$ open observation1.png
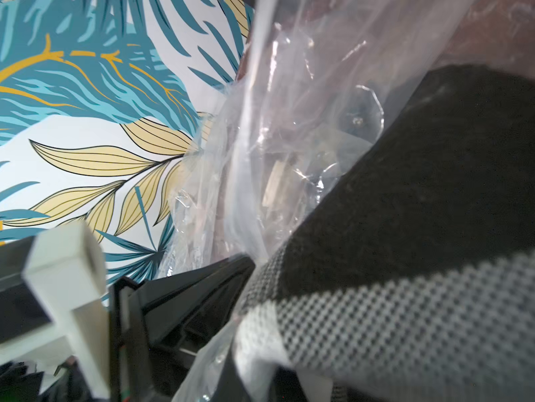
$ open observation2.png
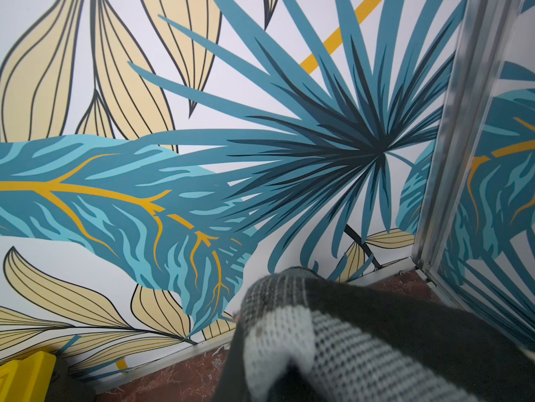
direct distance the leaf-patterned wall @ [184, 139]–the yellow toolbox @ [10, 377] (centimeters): 42.6
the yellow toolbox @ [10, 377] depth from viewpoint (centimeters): 31.7
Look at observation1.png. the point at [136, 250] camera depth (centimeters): 59.3
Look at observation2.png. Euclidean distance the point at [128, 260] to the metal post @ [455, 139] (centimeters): 50.9
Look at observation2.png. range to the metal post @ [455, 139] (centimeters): 33.4
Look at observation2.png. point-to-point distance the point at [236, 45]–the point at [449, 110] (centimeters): 30.1
